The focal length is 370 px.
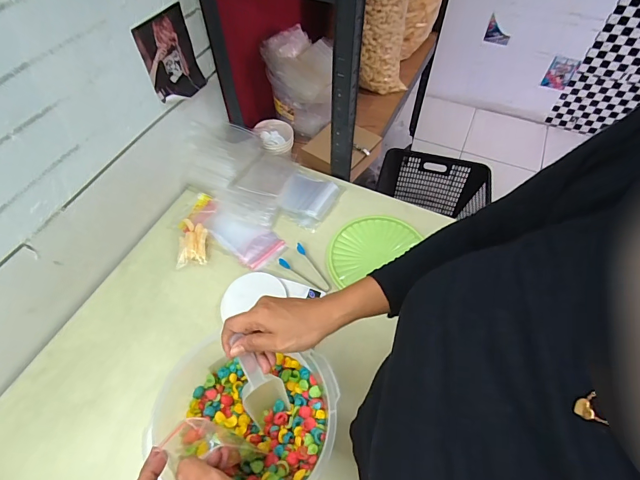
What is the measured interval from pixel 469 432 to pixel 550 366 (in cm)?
6.1

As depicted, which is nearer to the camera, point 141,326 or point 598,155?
point 598,155

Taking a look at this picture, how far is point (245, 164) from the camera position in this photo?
80.4cm

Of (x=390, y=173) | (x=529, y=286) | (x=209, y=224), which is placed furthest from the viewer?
(x=390, y=173)

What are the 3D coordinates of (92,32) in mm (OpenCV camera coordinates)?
(-326, -297, 524)

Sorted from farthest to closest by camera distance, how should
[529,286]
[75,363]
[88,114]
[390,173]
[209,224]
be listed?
[390,173]
[209,224]
[75,363]
[88,114]
[529,286]

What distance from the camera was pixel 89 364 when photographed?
639 millimetres

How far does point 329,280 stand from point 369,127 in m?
0.554

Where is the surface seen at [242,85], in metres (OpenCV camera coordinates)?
(-0.186, -0.372, 0.881)

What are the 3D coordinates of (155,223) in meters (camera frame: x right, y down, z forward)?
(-0.352, -0.036, 0.783)

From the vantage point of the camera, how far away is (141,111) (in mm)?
653

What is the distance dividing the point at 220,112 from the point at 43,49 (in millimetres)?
380

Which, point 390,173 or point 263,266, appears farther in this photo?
point 390,173

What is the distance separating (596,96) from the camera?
1.750 m

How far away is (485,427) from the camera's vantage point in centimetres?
21.4

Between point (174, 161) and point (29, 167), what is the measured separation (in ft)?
0.891

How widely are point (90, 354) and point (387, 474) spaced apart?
1.991 feet

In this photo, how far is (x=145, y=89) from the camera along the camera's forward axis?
2.109ft

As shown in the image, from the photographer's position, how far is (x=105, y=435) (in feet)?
1.906

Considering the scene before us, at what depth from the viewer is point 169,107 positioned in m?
0.693

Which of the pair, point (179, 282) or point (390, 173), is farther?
point (390, 173)

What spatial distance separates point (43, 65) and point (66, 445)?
0.562m

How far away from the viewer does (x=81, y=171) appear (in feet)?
1.951
